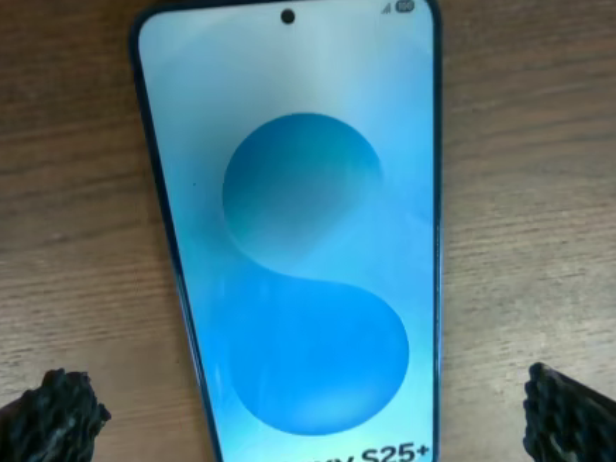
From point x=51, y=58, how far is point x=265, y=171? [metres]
0.06m or so.
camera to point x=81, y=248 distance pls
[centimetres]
I'd say 13cm.
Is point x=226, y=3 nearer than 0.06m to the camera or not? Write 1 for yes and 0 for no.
0
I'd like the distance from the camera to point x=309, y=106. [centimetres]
11cm, roughly.
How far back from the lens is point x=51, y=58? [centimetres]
Maybe 11cm.
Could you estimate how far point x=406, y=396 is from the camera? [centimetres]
Maybe 15cm.
